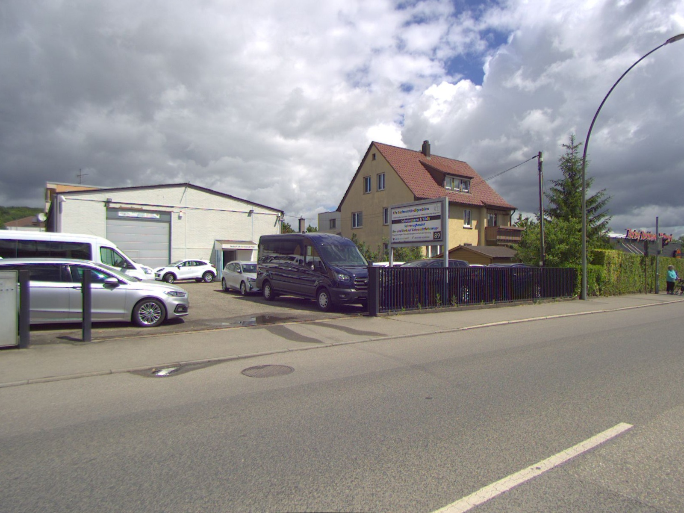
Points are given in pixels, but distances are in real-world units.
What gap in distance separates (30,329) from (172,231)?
21267 millimetres

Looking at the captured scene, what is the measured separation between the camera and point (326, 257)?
13094mm

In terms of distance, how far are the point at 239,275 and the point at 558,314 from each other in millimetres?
12451

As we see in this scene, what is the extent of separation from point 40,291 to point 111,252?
8.36 m

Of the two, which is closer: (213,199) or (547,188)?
(547,188)

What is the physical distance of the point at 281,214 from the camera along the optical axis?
110ft

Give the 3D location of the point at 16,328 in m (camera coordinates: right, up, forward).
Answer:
(-5.72, -1.22, 7.15)

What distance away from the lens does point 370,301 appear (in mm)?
11939

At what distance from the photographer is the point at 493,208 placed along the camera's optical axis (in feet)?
123

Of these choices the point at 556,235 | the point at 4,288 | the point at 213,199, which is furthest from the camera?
the point at 213,199

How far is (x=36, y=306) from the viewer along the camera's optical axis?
848cm

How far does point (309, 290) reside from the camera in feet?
44.2

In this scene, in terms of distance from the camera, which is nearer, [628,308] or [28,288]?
[28,288]

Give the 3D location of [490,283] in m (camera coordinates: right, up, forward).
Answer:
(5.40, -0.95, 15.55)

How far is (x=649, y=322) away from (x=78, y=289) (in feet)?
44.3

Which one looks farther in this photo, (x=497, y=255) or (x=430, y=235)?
(x=497, y=255)

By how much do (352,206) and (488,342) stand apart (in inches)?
1162

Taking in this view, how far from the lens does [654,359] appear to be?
6673mm

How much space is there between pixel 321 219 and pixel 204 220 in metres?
49.3

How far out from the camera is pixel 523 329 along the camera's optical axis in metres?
9.81

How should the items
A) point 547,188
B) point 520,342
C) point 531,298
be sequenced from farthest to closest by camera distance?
point 547,188 → point 531,298 → point 520,342

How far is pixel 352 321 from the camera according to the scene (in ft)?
34.9

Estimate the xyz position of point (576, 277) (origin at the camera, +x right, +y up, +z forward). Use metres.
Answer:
(10.41, -0.90, 19.19)
